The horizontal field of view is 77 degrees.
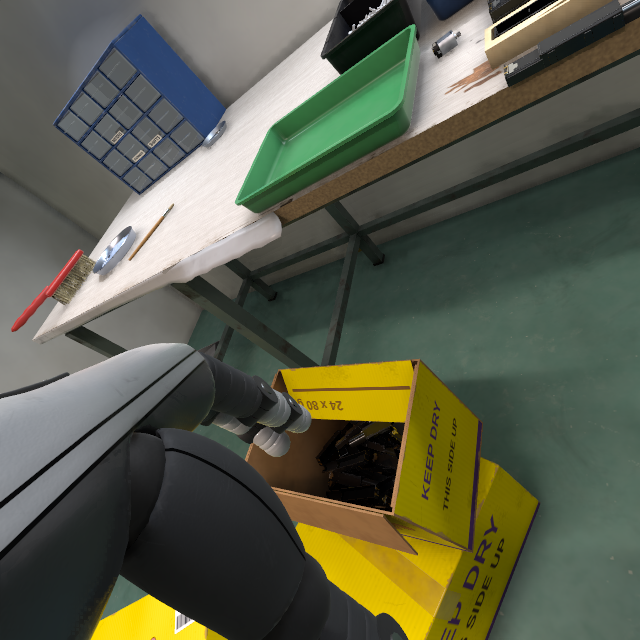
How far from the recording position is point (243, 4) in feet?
3.34

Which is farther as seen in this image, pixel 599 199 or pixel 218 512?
pixel 599 199

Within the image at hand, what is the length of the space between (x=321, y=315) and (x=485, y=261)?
0.65 m

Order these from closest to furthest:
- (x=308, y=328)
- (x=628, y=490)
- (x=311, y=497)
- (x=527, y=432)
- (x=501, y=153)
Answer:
(x=311, y=497) < (x=628, y=490) < (x=527, y=432) < (x=501, y=153) < (x=308, y=328)

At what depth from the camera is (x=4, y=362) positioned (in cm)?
160.3

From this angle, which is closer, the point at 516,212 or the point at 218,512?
the point at 218,512

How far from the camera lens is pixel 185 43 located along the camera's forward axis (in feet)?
3.70

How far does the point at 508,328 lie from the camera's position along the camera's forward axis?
1065mm

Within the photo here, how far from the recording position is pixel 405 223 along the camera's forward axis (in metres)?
1.51

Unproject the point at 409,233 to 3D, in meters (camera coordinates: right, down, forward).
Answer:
(0.346, -0.334, 1.544)

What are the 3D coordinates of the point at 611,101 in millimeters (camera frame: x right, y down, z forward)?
(753, -564, 1032)

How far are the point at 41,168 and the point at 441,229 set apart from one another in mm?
1637

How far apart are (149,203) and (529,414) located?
1161 millimetres

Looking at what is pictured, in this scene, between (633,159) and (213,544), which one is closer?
(213,544)

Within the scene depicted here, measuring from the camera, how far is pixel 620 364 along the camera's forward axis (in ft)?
2.80

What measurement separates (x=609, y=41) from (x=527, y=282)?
86.1 centimetres

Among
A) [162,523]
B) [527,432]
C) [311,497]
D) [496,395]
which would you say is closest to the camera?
[162,523]

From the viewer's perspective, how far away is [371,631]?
9.8 cm

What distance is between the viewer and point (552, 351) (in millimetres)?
959

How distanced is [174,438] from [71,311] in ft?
3.75

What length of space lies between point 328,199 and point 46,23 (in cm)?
124.8

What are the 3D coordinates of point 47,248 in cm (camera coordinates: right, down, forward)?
(-123.3, -32.3, 180.8)

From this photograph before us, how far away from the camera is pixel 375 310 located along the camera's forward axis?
1429 millimetres
